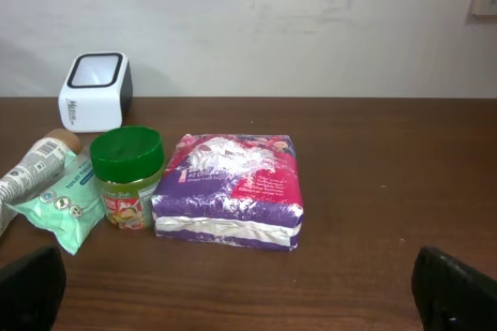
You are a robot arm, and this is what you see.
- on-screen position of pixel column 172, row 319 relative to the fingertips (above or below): below
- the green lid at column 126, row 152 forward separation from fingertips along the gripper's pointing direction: 20.4 cm
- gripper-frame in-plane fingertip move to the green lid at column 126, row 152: left by 9.8 cm, down by 7.0 cm
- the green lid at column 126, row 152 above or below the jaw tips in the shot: above
